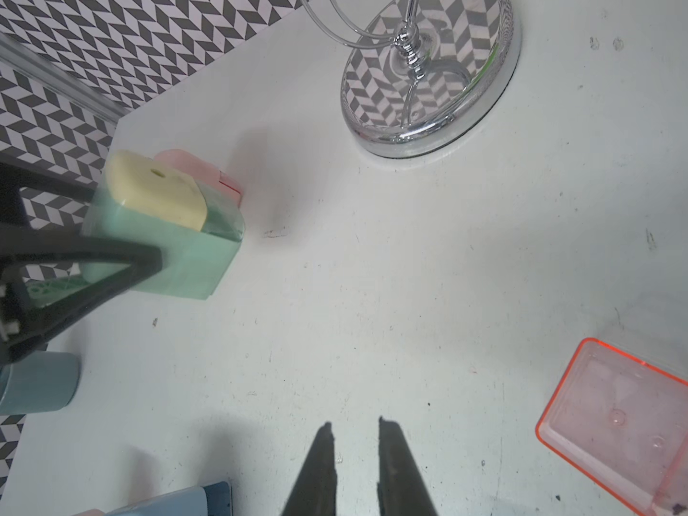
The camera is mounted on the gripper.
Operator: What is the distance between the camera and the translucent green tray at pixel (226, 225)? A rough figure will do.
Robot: 21 cm
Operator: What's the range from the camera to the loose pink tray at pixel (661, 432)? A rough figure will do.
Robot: 14 cm
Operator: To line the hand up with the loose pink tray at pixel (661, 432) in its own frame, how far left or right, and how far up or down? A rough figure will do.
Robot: 14 cm right and 4 cm down
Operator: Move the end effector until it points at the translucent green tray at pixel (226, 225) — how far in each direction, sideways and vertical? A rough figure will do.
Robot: 7 cm left and 1 cm up
